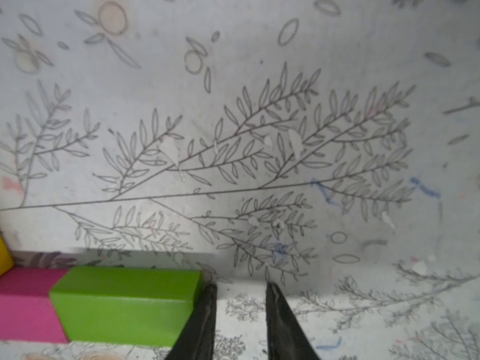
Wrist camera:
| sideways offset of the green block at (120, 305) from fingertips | Left by 5.0cm |
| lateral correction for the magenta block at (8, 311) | Left |
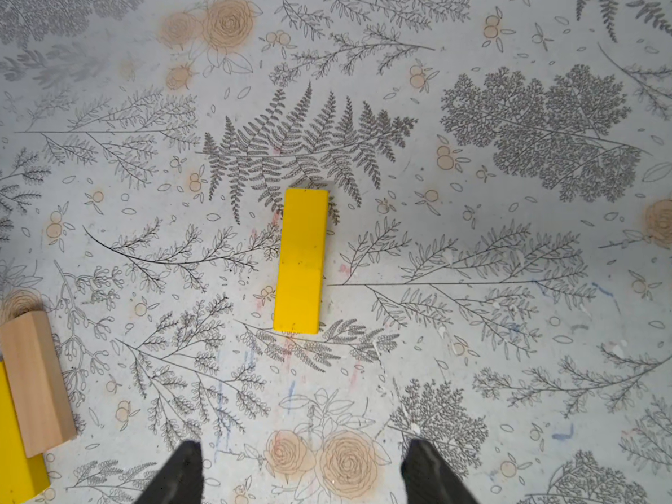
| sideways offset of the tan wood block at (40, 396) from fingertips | Left by 18.6cm |
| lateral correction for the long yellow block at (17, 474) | Left |
